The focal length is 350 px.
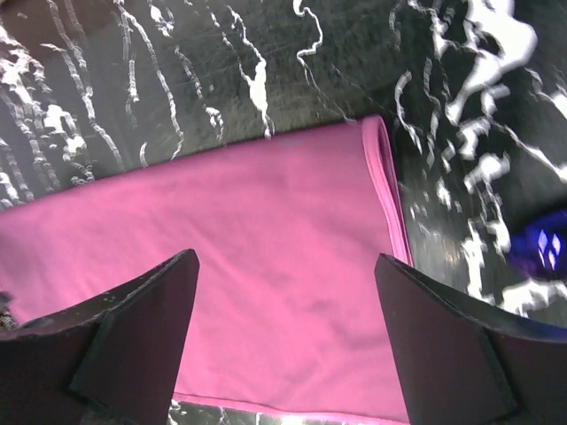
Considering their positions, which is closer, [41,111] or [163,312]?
[163,312]

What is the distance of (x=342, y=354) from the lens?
26.0 centimetres

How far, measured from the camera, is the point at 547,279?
18.7 cm

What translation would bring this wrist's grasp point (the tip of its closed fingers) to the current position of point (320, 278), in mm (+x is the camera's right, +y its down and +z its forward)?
(25, 24, 94)

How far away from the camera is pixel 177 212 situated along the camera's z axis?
272 mm

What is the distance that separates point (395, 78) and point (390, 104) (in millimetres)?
14

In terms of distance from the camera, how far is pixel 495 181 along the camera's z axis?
18.0 cm

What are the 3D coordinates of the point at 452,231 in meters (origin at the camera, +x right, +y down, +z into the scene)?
(0.094, 0.009, 0.197)

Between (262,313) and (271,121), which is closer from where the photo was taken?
(271,121)

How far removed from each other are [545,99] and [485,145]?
1.22 inches

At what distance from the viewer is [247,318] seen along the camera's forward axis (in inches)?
11.18

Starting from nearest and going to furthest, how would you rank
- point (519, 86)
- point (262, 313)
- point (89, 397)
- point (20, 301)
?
1. point (89, 397)
2. point (519, 86)
3. point (262, 313)
4. point (20, 301)

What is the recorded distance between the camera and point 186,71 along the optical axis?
0.740 feet

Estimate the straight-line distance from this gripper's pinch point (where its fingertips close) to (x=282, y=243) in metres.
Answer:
0.095

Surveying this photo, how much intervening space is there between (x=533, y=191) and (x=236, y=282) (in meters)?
0.205

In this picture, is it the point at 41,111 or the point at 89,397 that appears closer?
the point at 89,397

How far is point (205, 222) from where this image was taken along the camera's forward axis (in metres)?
0.265

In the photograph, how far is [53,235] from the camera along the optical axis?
34.6cm

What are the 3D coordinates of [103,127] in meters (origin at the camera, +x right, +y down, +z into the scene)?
(-0.144, -0.070, 0.270)

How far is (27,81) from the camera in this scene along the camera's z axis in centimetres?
28.4

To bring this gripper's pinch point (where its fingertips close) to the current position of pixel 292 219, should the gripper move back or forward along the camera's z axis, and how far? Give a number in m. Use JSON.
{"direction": "forward", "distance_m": 0.085}

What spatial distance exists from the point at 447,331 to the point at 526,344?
28mm

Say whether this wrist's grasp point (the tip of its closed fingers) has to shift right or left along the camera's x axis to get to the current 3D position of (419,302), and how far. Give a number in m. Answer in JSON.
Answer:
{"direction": "right", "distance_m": 0.040}

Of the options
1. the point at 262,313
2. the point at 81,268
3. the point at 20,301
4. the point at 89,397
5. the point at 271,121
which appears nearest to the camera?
the point at 89,397

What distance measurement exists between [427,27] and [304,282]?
6.73 inches

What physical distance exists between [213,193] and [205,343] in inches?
5.82

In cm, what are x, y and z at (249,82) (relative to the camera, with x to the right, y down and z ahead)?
(-2.3, -8.2, 21.2)
